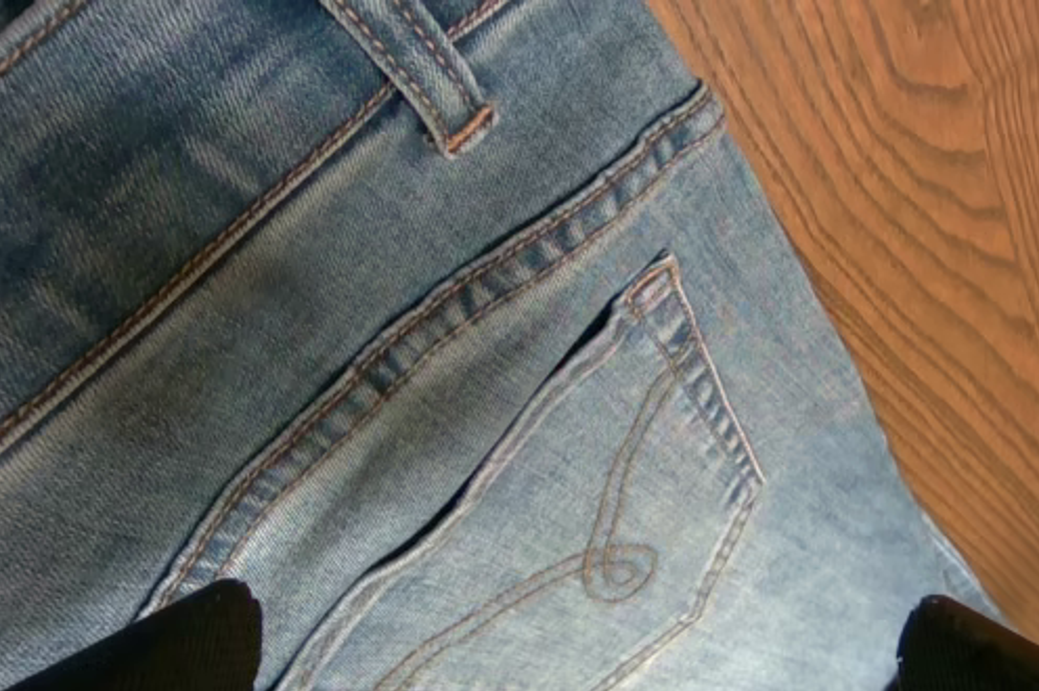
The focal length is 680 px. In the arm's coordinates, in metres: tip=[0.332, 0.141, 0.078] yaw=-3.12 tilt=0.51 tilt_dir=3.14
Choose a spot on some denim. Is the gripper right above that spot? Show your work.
Denim: at (380, 352)
Spot straight below the gripper: (406, 382)
Offset right in the image: about -0.005 m
Offset up in the image: about 0.009 m
Image right, in the arm's axes = (cos(yaw), sin(yaw)) = (cos(-3.12), sin(-3.12)) = (-1.000, -0.022)
Image up, in the arm's axes = (-sin(yaw), cos(yaw)) = (0.022, -1.000)
Move = offset right * image right + offset up * image up = -0.005 * (-1.000, -0.022) + 0.009 * (0.022, -1.000) = (0.005, -0.009) m
Target = tip + move = (0.332, 0.141) + (0.005, -0.009) = (0.337, 0.132) m
Distance to move = sqrt(0.005^2 + (-0.009)^2) = 0.010 m
Lined up (within 0.02 m)? 0.010 < 0.02, so yes
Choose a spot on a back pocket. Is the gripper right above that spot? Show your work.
Back pocket: at (556, 578)
Spot straight below the gripper: (406, 382)
Offset right in the image: about 0.038 m
Offset up in the image: about -0.077 m
Image right, in the arm's axes = (cos(yaw), sin(yaw)) = (cos(-3.12), sin(-3.12)) = (-1.000, -0.022)
Image up, in the arm's axes = (-sin(yaw), cos(yaw)) = (0.022, -1.000)
Move = offset right * image right + offset up * image up = 0.038 * (-1.000, -0.022) + (-0.077) * (0.022, -1.000) = (-0.040, 0.076) m
Target = tip + move = (0.332, 0.141) + (-0.040, 0.076) = (0.292, 0.217) m
Distance to move = sqrt((-0.040)^2 + 0.076^2) = 0.086 m
Lined up (within 0.02 m)? 0.086 >= 0.02, so no
